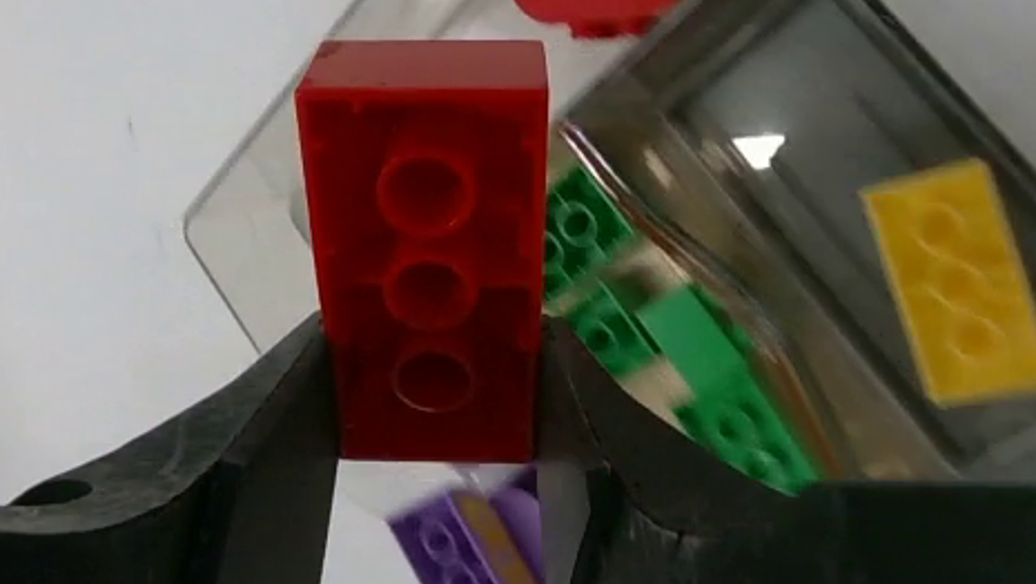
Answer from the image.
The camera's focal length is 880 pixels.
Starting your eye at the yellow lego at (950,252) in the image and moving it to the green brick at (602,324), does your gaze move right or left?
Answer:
left
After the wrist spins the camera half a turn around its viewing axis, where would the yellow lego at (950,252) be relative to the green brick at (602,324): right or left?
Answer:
left
